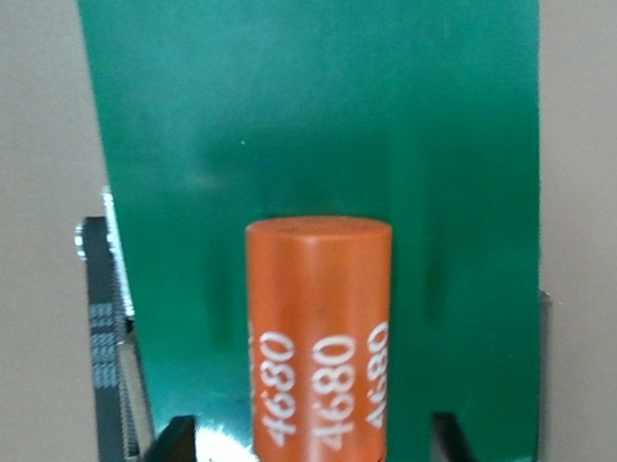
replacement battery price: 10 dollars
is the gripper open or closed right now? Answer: it's open.
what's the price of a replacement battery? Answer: 10 dollars
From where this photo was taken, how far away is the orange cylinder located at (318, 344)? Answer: 14.2 centimetres
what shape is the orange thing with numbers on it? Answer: it's a cylinder.
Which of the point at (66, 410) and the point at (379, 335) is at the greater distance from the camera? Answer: the point at (66, 410)
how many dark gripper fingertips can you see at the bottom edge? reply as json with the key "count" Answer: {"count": 2}
